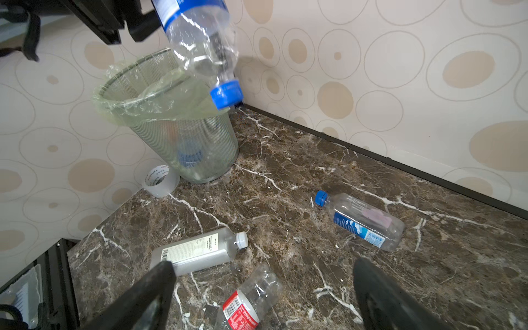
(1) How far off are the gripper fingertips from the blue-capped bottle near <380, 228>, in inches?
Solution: 12.7 inches
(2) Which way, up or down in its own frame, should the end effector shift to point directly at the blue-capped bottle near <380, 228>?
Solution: down
